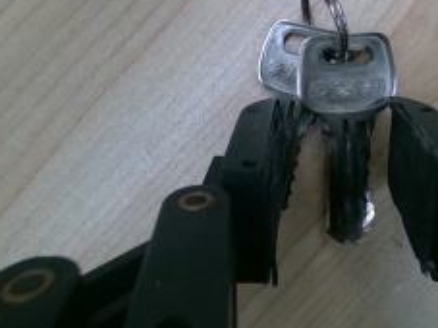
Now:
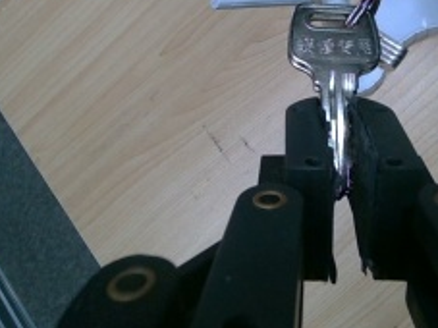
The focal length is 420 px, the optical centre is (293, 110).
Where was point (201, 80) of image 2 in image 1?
out of view
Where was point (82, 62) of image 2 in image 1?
out of view
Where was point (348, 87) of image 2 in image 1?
moved
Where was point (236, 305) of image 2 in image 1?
on the gripper
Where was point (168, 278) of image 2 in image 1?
on the gripper
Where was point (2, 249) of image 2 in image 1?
out of view
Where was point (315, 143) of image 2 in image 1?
on the gripper
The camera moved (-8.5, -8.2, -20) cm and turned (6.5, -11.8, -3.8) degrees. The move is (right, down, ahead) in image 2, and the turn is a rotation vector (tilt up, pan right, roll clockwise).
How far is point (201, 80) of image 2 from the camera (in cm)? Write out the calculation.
Same point in image 1: out of view, so can't triangulate
Depth by eye ≈ 37.1 cm
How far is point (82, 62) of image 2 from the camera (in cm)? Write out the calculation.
Same point in image 1: out of view, so can't triangulate
Depth by eye ≈ 39.9 cm
